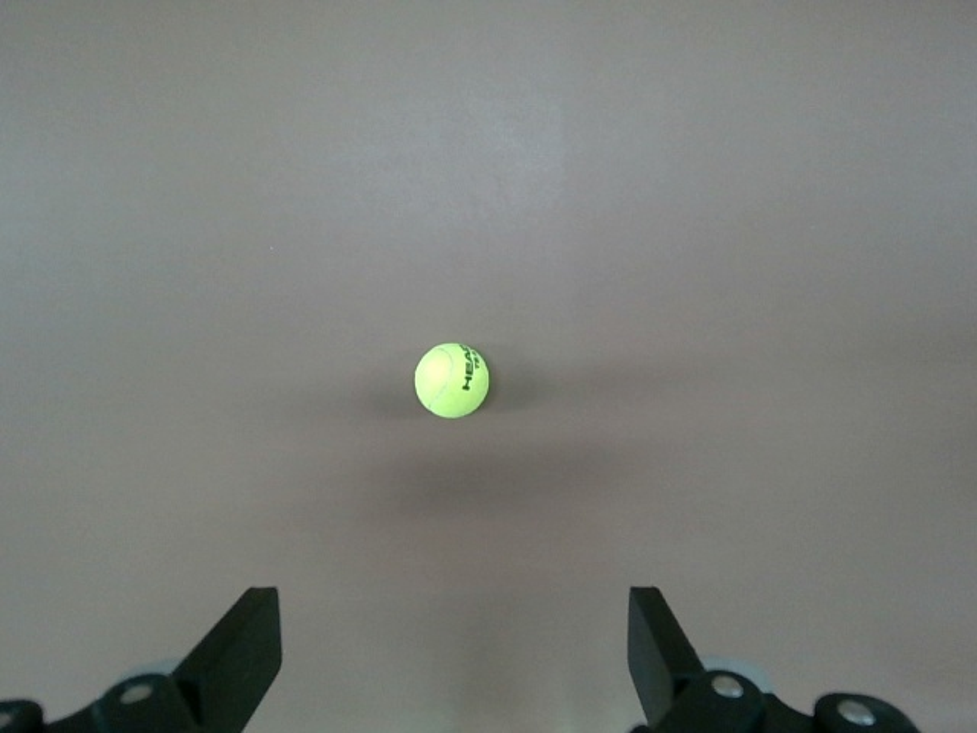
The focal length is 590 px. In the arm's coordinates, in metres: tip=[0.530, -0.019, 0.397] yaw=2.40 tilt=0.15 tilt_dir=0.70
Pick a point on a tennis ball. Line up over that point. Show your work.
Tennis ball: at (452, 373)
Going straight down, the gripper lands at: (489, 341)
Error right in the picture: about -0.030 m
Error up in the picture: about -0.017 m
Picture right, in the arm's axes = (cos(yaw), sin(yaw)) = (cos(2.40), sin(2.40)) = (-0.737, 0.675)
Picture up, in the arm's axes = (-sin(yaw), cos(yaw)) = (-0.675, -0.737)
Move = error right * picture right + error up * picture up = -0.030 * (-0.737, 0.675) + (-0.017) * (-0.675, -0.737) = (0.034, -0.008) m
Goal = tip + move = (0.530, -0.019) + (0.034, -0.008) = (0.564, -0.027) m
Length of the move = sqrt(0.034^2 + (-0.008)^2) = 0.035 m
Lined up before the move (within 0.02 m)? 0.035 >= 0.02, so no
